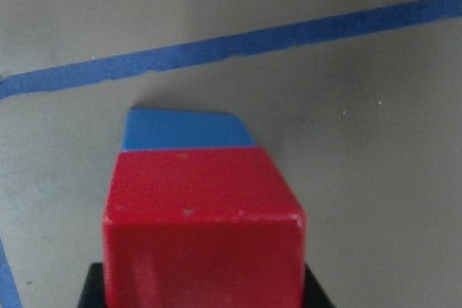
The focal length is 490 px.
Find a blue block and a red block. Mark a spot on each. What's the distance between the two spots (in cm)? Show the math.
Blue block: at (152, 129), depth ~ 18.9 cm
Red block: at (204, 224), depth ~ 11.7 cm
Difference across the image ~ 2.4 cm
Depth difference = 18.9 - 11.7 = 7.2 cm
Distance = sqrt(difference across the image**2 + depth difference**2) = sqrt(2.4**2 + 7.2**2) = 7.6 cm
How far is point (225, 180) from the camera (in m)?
0.139
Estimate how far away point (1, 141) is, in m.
0.214
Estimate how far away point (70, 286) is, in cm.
23.6
